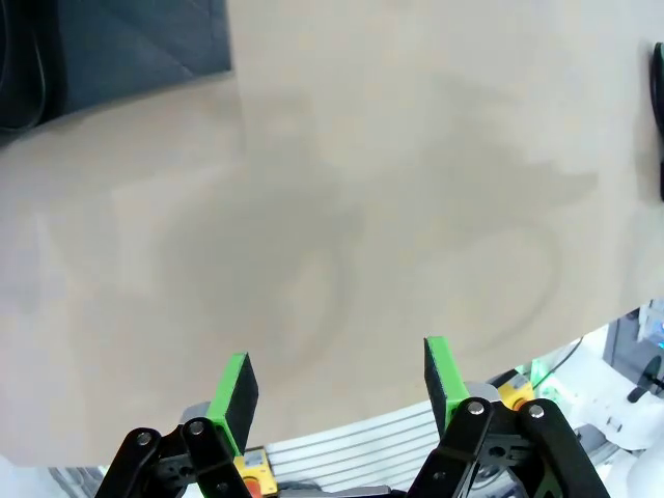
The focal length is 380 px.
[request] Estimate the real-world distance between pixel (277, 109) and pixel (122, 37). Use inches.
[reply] 5.7
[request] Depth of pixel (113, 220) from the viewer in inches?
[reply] 11.6
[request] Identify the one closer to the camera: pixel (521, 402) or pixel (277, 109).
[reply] pixel (277, 109)
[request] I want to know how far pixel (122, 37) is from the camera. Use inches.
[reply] 7.8
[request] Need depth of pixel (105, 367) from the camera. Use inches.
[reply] 12.9
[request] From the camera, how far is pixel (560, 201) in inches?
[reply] 15.8
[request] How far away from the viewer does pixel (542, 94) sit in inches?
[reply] 14.0
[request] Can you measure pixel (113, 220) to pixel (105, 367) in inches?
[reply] 6.2
